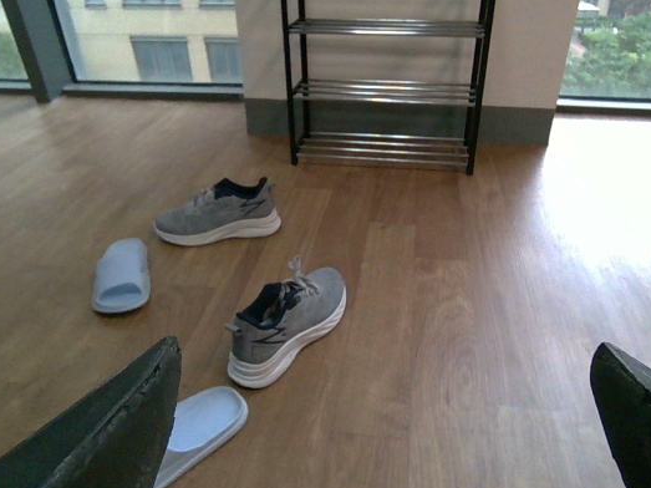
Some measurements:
Query: Who is nearer to the camera, point (121, 283) or point (42, 447)? Answer in a sentence.
Result: Of point (42, 447) and point (121, 283), the one nearer the lens is point (42, 447).
Query: In this image, is point (517, 222) over 50 cm away from the camera? Answer yes or no.
Result: Yes
Query: How much distance separates the camera from point (32, 64)? In cm, please. Answer in a sentence.
Result: The distance from the camera to point (32, 64) comes out to 195.4 cm.
